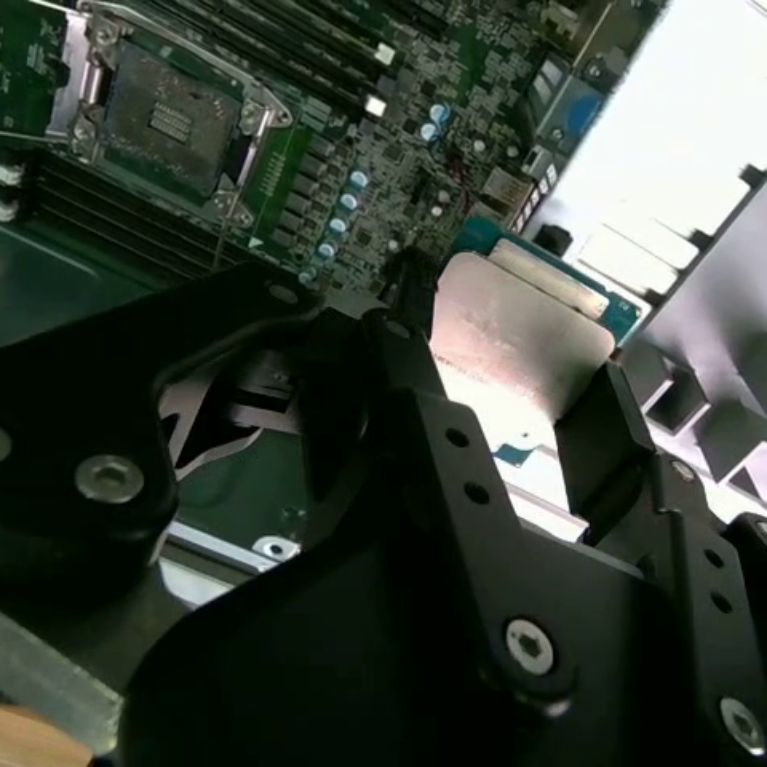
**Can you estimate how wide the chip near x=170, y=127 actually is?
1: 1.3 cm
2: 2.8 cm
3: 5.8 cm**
3

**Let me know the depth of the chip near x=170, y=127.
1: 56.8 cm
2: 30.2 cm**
2

